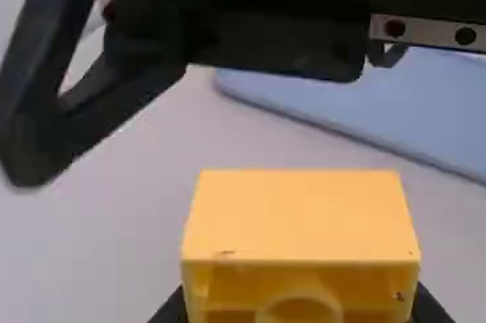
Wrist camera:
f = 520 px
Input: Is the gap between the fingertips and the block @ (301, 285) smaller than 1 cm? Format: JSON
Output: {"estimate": false}
